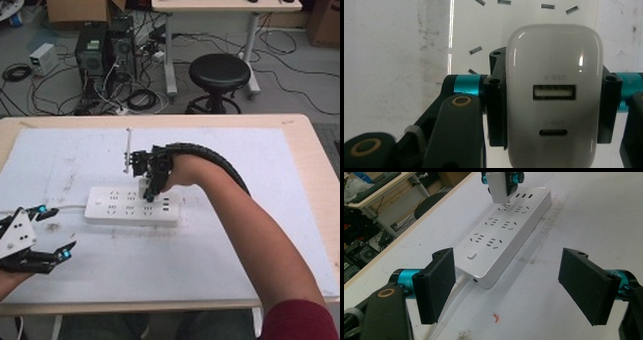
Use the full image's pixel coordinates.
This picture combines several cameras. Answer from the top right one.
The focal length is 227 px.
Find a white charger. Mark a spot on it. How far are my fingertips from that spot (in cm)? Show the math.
Where the fingertips would meet: pixel (543, 90), depth ≈ 11.2 cm
White charger: pixel (554, 104), depth ≈ 7.6 cm
Forward = object depth − fingertip depth = 7.6 − 11.2 = -3.6 cm
Right of the fingertips ≈ 0.1 cm
Down from the fingertips ≈ 0.2 cm
Straight-line distance = √(forward² + right² + down²) = √((-3.6)² + 0.1² + 0.2²) = 3.6 cm
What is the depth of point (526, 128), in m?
0.079
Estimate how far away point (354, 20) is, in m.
0.155
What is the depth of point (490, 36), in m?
0.132
